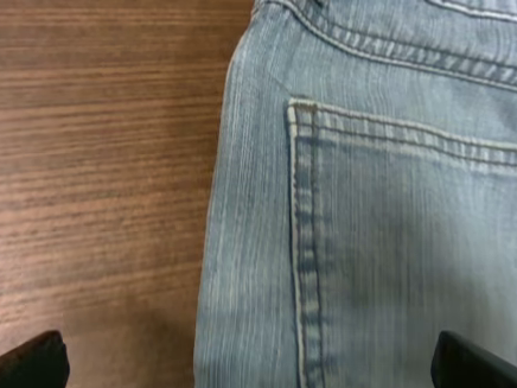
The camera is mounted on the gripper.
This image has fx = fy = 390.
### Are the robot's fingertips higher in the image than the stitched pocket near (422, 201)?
No

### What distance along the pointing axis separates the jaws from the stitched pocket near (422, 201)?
2.8 inches

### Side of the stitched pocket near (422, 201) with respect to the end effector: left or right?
Right

